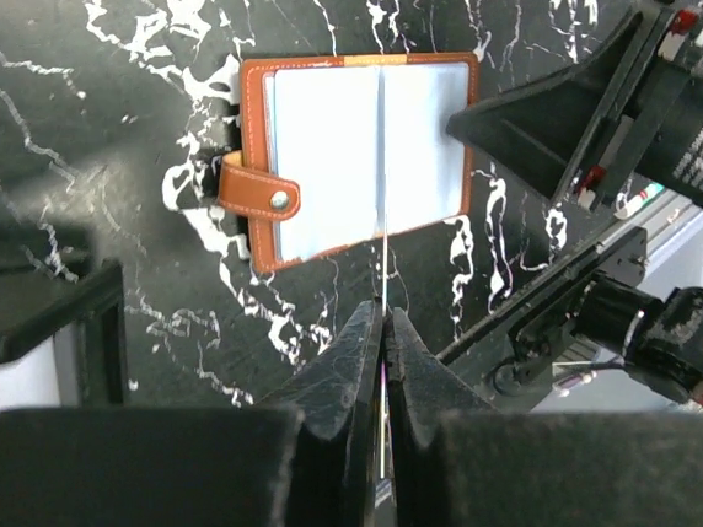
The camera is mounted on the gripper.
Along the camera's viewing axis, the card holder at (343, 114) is 0.271m out.
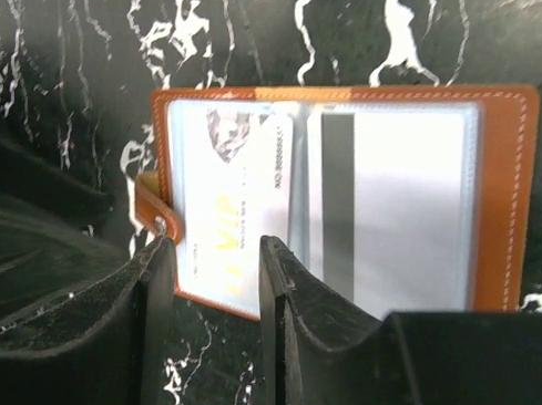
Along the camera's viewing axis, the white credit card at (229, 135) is 0.201m out.
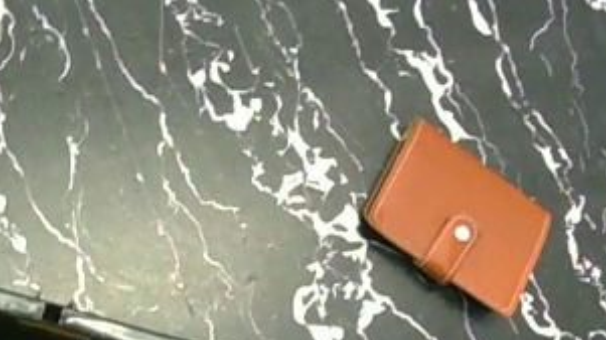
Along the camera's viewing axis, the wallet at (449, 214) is 0.499m out.
